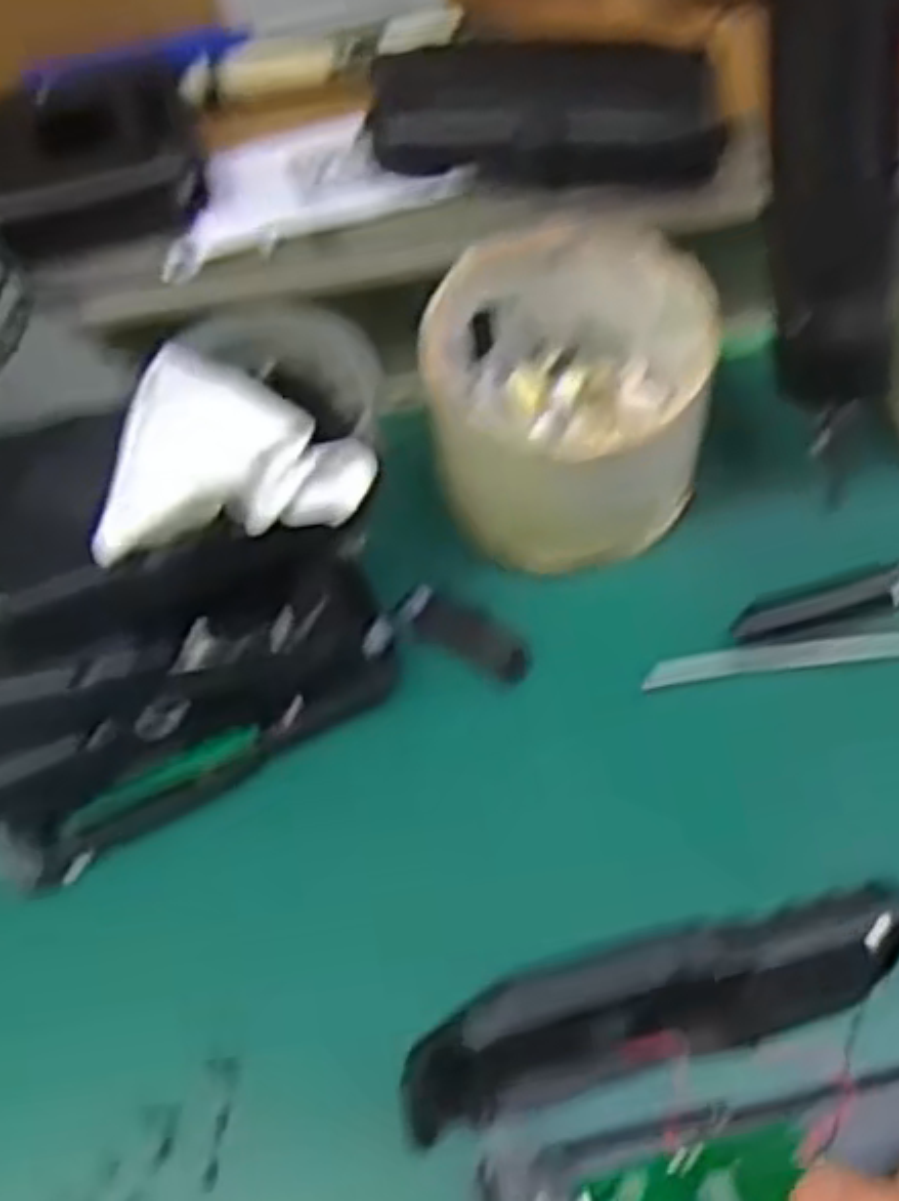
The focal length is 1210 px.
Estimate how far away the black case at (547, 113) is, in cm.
36.2
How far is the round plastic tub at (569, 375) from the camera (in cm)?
35.7
